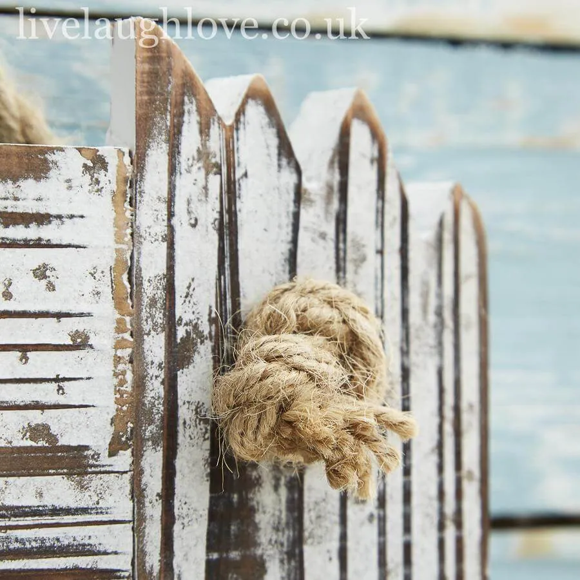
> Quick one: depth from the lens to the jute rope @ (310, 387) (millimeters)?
~156 millimeters
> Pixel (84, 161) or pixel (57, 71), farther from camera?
pixel (57, 71)
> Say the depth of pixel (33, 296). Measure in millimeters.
~162 millimeters
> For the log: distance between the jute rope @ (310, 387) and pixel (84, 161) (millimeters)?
~61 millimeters
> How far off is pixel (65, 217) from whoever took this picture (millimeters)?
~163 millimeters
